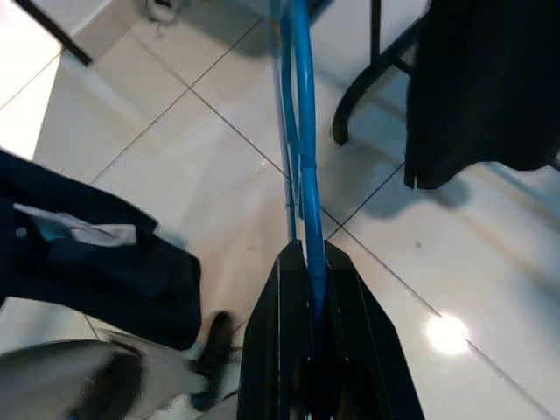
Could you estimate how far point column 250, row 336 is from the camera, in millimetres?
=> 70
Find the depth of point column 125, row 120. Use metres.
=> 1.032
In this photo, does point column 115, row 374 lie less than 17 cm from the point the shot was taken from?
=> nope
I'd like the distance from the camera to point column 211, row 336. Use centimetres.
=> 71.9
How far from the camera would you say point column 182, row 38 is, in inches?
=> 42.5
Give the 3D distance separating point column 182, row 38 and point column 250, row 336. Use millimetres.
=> 1179
